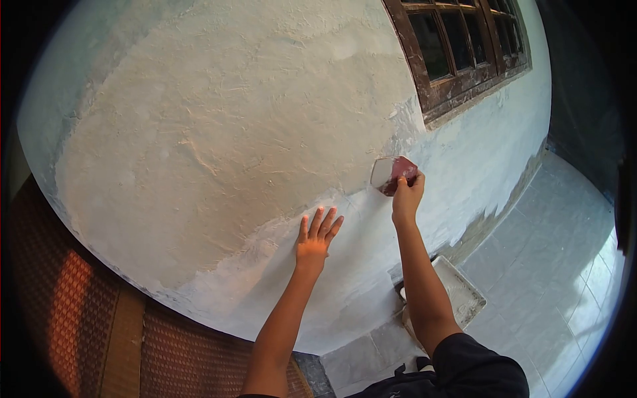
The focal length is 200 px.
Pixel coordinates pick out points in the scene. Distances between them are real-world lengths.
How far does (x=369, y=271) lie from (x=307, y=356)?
119.7 cm

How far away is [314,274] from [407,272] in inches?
7.67

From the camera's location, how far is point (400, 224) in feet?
1.253

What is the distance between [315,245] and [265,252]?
4.90 inches

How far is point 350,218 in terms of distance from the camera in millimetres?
497

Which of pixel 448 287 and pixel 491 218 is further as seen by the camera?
pixel 491 218

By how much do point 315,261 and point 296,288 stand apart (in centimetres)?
7.9

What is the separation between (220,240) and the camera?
0.407 meters

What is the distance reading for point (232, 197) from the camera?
0.365m

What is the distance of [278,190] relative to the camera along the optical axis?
392 millimetres

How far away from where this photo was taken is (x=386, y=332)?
1.120 metres

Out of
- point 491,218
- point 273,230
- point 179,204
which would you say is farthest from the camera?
point 491,218

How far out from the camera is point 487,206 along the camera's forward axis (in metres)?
0.847

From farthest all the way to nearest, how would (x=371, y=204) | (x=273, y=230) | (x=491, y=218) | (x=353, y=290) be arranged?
1. (x=491, y=218)
2. (x=353, y=290)
3. (x=371, y=204)
4. (x=273, y=230)

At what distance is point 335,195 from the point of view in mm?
446

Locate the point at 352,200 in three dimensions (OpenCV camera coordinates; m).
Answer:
(0.079, -0.007, 0.469)

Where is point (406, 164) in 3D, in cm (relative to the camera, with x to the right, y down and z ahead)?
(19.4, -8.8, 41.4)

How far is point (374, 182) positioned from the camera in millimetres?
452

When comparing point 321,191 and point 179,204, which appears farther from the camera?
point 321,191

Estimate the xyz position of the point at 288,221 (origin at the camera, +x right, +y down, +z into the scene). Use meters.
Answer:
(-0.064, 0.037, 0.442)

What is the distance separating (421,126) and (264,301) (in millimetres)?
672

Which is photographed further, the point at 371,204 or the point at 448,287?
the point at 448,287

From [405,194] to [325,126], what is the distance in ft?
0.654
